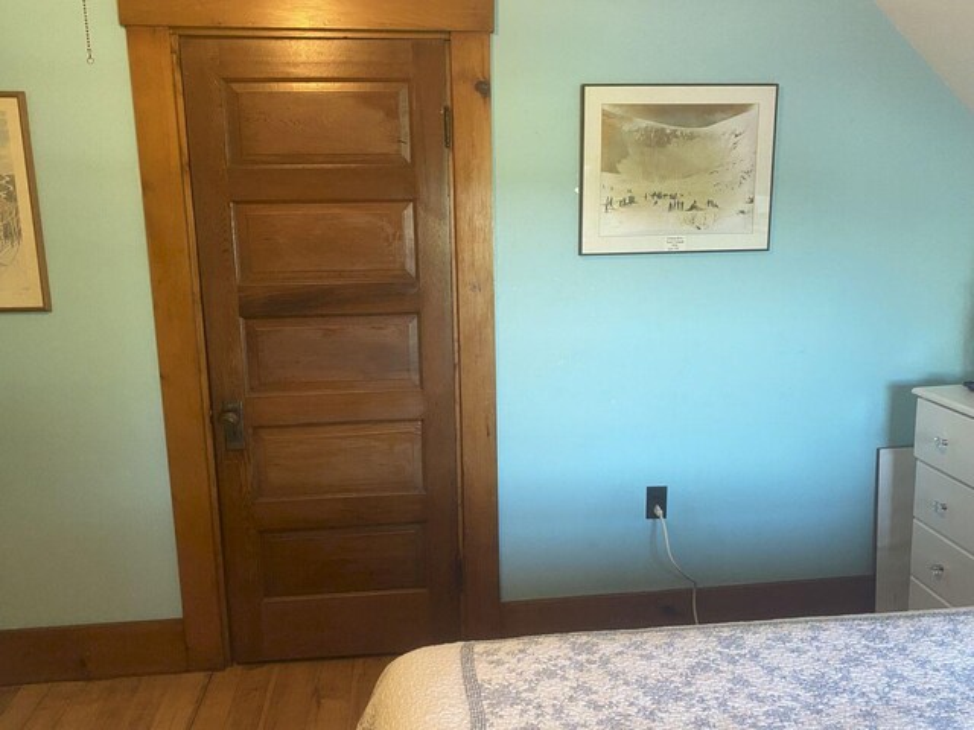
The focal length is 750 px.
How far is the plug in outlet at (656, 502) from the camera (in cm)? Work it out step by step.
Opposite edges: (656, 485), (656, 519)
Real span: about 11.1 cm
Span in the image = 519 - 485 = 34 px
Depth = focal length * real span / span in the image = 750 * 11.1 / 34 = 244.9 cm
